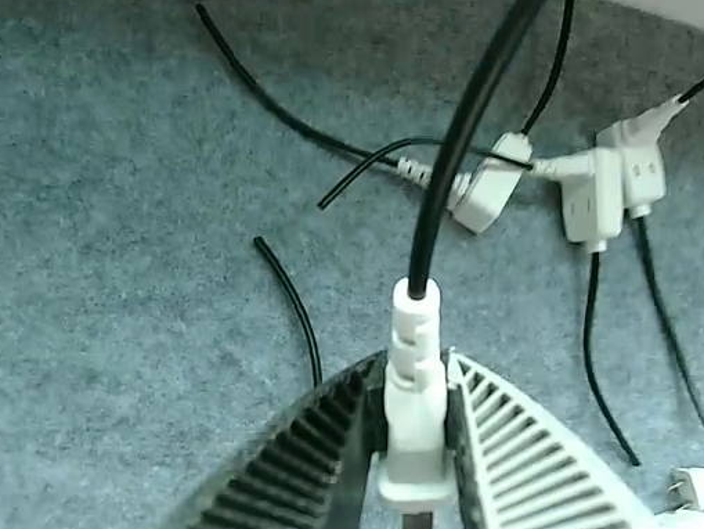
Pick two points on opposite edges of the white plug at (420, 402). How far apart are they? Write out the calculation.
Actual size: about 1.2 cm
Edge pixels: (385, 402), (446, 402)
Size in pixels = 446 - 385 = 61 px
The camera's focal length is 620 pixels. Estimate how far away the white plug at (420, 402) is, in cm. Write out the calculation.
Depth = focal length * actual size / size in pixels = 620 * 1.2 / 61 = 12.2 cm
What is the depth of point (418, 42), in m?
0.357
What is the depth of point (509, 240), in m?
0.353
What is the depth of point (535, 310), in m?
0.350
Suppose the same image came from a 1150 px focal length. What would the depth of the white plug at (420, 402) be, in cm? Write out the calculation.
Depth = focal length * actual size / size in pixels = 1150 * 1.2 / 61 = 22.6 cm
